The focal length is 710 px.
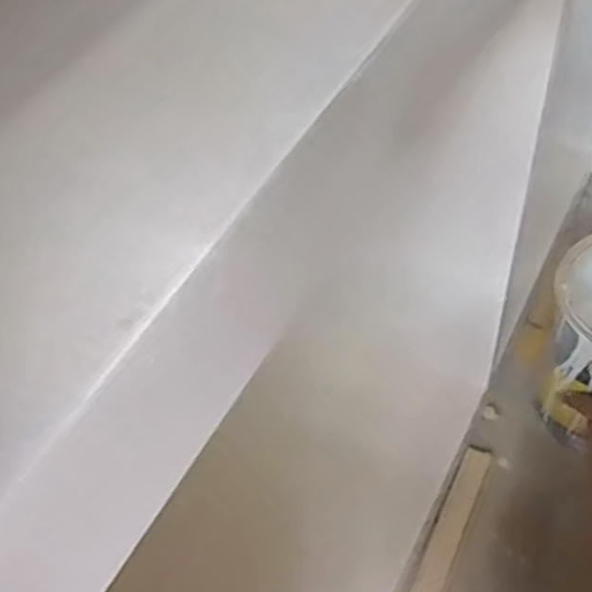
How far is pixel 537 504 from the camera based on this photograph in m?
0.723

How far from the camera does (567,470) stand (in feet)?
2.390

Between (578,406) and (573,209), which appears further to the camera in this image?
(573,209)

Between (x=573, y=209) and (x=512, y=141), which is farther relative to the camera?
(x=573, y=209)

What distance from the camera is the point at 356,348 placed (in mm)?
747

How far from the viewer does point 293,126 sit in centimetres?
21.9

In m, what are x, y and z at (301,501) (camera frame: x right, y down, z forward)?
(0.007, 0.202, 0.687)

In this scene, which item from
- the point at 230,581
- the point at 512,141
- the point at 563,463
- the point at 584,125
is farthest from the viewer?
the point at 584,125

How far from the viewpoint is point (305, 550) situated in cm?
66.7

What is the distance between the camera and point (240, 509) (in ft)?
2.193

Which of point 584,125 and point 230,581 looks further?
point 584,125

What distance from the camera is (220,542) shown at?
650mm

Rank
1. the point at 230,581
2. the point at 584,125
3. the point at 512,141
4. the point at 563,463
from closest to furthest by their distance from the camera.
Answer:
1. the point at 512,141
2. the point at 230,581
3. the point at 563,463
4. the point at 584,125

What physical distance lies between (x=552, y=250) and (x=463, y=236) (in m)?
0.426

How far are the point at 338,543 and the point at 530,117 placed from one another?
1.425 feet

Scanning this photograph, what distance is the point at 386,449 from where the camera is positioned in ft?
2.407

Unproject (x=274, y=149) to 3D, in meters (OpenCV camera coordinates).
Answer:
(-0.005, -0.042, 0.213)

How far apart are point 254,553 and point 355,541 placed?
100mm

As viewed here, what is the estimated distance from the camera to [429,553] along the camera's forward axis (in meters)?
0.703

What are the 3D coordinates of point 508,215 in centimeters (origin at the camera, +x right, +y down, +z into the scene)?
(17.2, -6.5, 55.7)

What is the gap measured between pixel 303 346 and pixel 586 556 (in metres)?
0.371

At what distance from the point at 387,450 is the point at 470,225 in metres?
0.274

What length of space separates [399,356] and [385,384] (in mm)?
34
